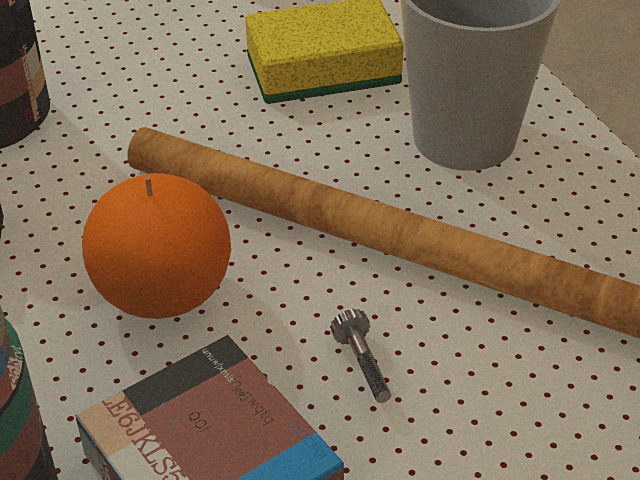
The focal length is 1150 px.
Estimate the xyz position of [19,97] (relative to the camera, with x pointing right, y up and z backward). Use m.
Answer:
(-0.173, 0.082, -0.662)

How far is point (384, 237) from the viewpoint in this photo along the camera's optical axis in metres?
0.597

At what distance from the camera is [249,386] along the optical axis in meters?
0.511

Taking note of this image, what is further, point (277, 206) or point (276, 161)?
point (276, 161)

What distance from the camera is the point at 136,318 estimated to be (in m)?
0.581

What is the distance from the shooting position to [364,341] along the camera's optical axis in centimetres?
55.2

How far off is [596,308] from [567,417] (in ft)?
0.193

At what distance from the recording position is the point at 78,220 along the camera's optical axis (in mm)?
635

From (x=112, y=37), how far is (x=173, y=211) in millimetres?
265

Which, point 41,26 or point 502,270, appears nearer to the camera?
point 502,270

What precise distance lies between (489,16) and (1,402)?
378 mm

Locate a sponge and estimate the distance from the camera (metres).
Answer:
[323, 49], 0.700 metres

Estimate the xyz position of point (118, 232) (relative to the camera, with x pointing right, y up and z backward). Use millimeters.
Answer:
(-94, 4, -538)

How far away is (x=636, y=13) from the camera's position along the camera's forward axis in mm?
1981

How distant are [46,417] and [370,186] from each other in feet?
0.743

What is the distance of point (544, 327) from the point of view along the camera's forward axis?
575mm

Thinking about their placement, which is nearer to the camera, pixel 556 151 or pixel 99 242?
pixel 99 242

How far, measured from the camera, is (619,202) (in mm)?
644
